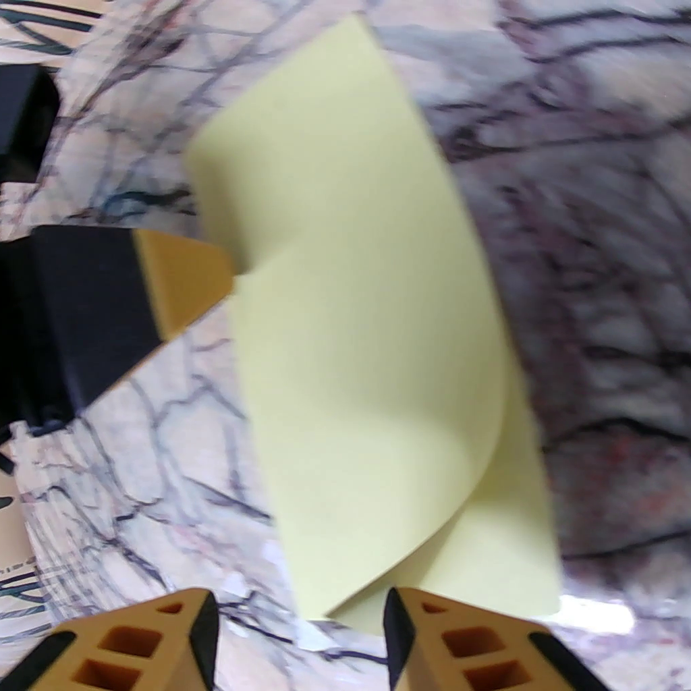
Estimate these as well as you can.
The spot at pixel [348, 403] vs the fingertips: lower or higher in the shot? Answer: Higher.
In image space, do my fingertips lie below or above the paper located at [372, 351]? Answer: Below.
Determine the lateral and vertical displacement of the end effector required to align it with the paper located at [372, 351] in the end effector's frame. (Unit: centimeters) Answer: Right 1.7 cm, up 2.4 cm.
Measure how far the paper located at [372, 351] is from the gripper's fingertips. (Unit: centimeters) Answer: Around 6.6 cm.
